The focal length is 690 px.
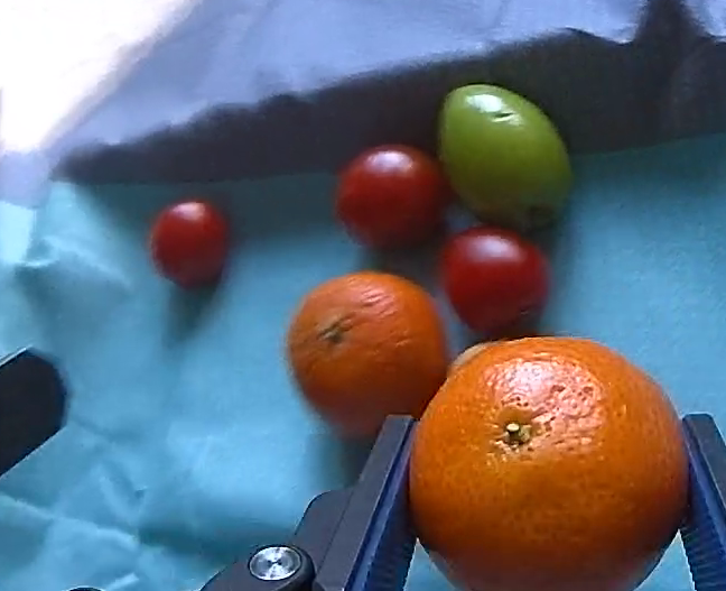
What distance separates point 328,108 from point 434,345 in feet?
0.301

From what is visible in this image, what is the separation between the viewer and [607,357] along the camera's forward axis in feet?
0.348

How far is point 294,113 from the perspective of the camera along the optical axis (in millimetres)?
223

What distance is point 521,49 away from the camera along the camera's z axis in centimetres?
18.8

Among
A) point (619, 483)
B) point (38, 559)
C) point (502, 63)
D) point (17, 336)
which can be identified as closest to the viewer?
point (619, 483)

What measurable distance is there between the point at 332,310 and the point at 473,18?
107 millimetres

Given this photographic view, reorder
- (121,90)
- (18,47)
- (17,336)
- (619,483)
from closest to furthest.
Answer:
(619,483), (17,336), (121,90), (18,47)

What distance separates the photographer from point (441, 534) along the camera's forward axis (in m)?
0.098

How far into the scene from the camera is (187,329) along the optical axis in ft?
0.784

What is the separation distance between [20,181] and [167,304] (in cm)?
12.4

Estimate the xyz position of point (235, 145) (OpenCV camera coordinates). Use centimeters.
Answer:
(-4.6, -5.1, 23.6)

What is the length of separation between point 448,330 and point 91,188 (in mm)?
161

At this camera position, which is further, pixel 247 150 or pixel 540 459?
pixel 247 150

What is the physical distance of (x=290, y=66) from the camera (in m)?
0.231

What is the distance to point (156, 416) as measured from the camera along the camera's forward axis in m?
0.229

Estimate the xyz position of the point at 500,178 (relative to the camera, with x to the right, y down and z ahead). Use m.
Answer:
(0.036, -0.031, 0.181)

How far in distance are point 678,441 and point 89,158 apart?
0.242m

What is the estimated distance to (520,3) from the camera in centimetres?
20.5

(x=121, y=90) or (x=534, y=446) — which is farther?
(x=121, y=90)

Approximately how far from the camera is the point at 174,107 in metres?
0.263

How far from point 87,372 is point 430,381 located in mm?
144

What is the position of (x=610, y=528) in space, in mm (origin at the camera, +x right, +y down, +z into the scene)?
(33, 33, 88)

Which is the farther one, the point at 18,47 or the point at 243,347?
the point at 18,47
